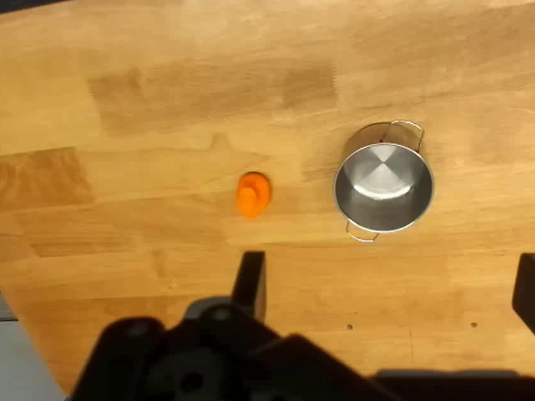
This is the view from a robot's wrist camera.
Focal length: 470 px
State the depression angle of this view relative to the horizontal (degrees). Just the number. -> 58
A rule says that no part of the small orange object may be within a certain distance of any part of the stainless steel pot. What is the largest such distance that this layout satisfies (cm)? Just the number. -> 8.0
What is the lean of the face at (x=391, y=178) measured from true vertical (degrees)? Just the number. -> 86
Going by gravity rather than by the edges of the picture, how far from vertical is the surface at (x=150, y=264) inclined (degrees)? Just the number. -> 90
